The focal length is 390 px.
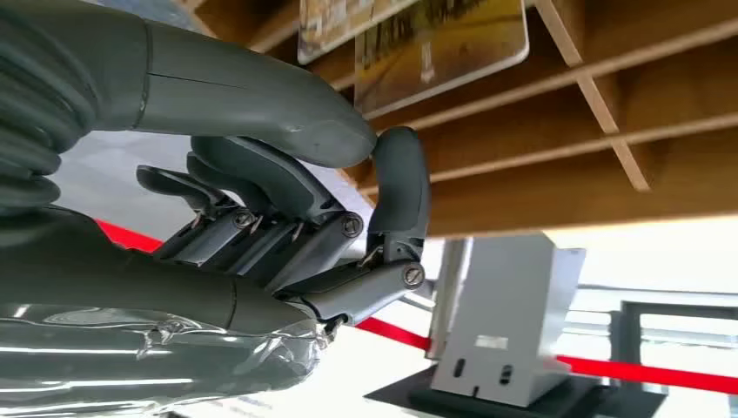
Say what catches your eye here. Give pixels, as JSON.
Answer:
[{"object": "yellow-brown card", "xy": [443, 43]}, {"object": "rack", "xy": [566, 165]}]

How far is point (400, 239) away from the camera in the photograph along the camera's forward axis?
12.8cm
